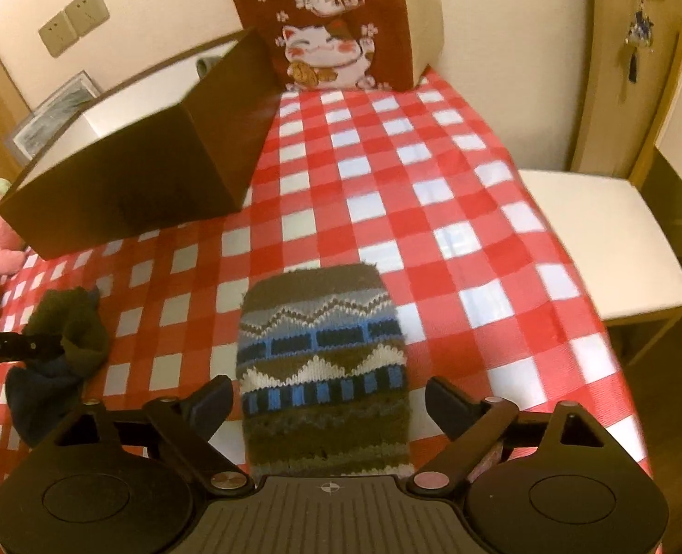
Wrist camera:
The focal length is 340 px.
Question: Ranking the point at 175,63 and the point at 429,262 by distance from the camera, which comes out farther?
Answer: The point at 175,63

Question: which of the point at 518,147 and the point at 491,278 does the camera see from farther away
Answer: The point at 518,147

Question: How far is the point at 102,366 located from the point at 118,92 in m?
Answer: 0.427 m

